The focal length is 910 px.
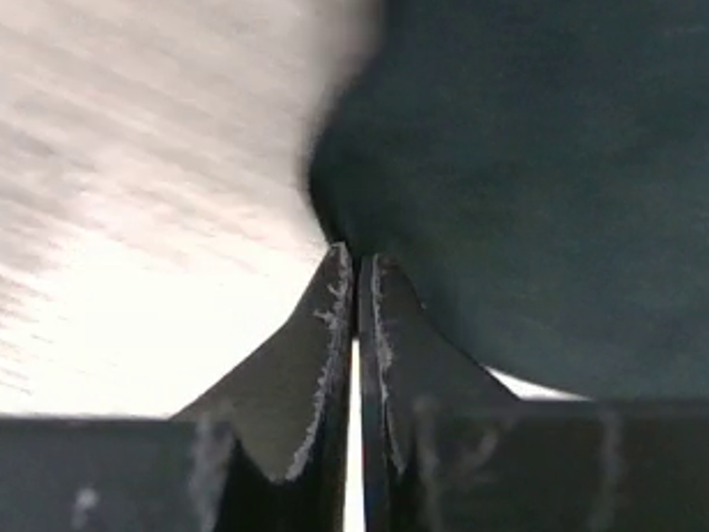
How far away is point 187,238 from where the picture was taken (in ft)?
0.549

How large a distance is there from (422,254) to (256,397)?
88 millimetres

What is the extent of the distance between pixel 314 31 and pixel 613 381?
10.2 cm

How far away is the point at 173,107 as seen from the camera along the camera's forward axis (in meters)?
0.154

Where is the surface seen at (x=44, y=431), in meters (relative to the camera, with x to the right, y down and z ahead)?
(-0.012, 0.006, 0.035)

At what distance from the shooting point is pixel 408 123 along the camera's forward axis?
0.160 m

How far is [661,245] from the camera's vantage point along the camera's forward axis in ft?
0.590

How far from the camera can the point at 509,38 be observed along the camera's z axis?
0.500 ft

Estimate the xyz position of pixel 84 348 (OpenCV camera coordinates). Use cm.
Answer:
(-5.2, 1.6, 17.8)

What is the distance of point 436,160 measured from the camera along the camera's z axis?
0.165 metres

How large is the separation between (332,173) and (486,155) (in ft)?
0.094

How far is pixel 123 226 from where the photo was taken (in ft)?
0.540

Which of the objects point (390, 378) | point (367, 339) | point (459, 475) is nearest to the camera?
point (459, 475)

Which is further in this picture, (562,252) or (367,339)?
(562,252)

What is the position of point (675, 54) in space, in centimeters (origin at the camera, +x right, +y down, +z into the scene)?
(5.7, -3.8, 15.7)

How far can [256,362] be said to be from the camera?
104 millimetres

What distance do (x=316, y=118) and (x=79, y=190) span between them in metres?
0.044

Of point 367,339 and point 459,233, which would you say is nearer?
point 367,339

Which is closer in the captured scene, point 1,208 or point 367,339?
point 367,339

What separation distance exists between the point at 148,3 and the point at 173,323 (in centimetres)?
6.2

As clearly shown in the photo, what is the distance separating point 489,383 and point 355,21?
7.6cm

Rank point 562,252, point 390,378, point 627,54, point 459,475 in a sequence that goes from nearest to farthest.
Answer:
point 459,475
point 390,378
point 627,54
point 562,252

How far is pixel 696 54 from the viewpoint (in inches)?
6.17
